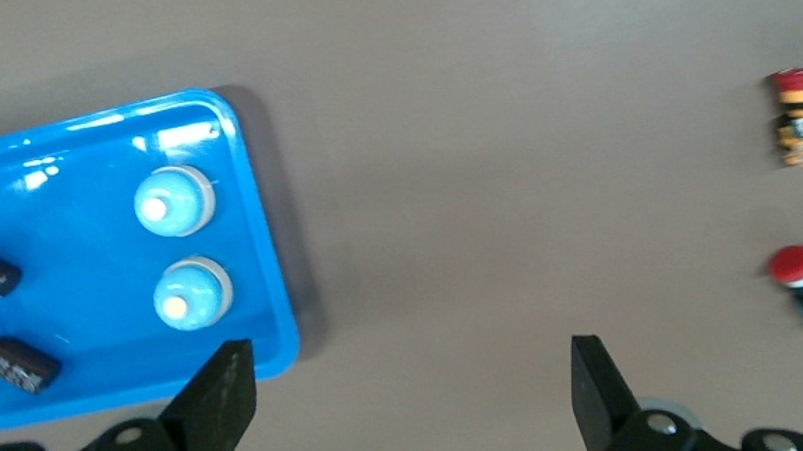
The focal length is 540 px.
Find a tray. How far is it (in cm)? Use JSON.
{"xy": [80, 305], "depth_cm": 51.4}
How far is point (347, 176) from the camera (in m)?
0.48
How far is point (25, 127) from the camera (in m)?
0.50
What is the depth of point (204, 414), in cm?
11.8
